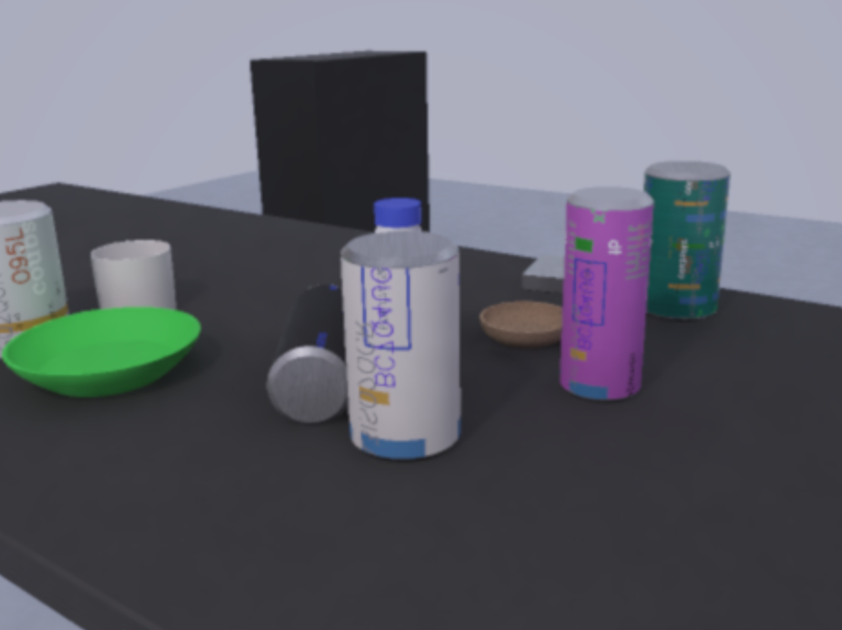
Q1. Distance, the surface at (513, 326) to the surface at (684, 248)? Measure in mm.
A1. 148

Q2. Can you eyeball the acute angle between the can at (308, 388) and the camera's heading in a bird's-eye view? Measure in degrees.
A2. 1

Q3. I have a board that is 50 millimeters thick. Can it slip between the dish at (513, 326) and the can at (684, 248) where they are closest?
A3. yep

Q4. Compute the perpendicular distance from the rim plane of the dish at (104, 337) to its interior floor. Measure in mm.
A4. 21

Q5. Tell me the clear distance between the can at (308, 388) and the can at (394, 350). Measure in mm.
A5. 5

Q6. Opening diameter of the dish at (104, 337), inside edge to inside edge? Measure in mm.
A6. 129

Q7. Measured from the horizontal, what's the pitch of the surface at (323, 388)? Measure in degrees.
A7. 90

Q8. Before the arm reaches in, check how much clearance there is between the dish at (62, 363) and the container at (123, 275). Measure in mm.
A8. 36

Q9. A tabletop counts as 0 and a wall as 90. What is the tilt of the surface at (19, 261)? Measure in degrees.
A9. 90

